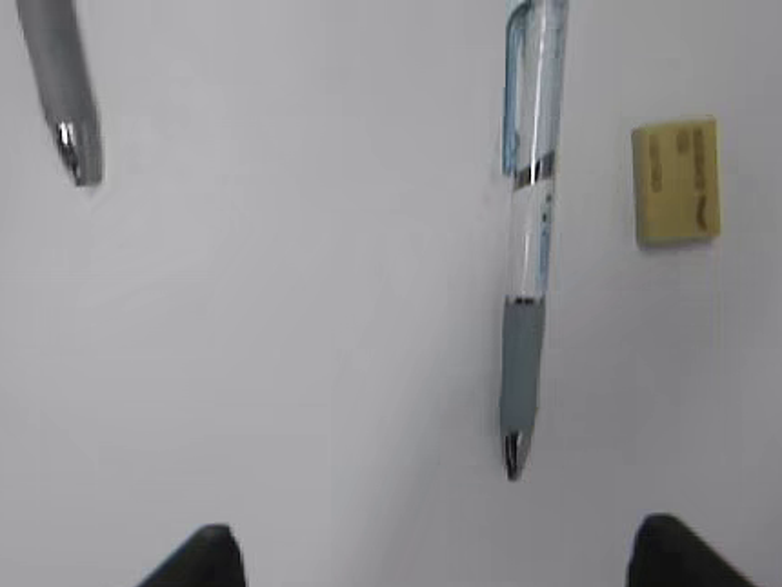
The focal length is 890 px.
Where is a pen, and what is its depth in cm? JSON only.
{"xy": [57, 40], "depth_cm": 22.8}
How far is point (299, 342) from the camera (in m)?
0.258
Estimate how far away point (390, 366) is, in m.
0.262
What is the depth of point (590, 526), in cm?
27.8
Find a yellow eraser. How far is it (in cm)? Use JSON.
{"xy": [675, 155], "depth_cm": 24.3}
